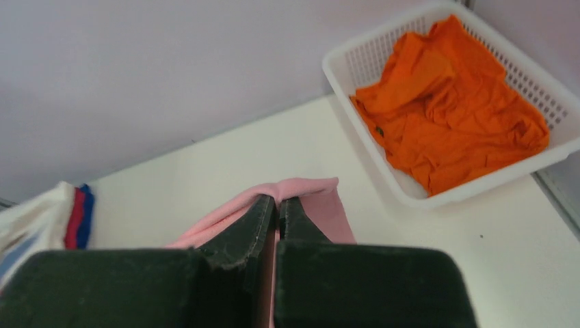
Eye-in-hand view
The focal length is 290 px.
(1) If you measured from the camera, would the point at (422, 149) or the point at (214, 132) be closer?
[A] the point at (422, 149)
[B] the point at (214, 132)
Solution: A
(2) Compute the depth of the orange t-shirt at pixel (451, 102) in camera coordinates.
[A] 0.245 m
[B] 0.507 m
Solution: B
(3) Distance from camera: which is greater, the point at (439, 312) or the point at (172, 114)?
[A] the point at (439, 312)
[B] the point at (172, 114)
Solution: B
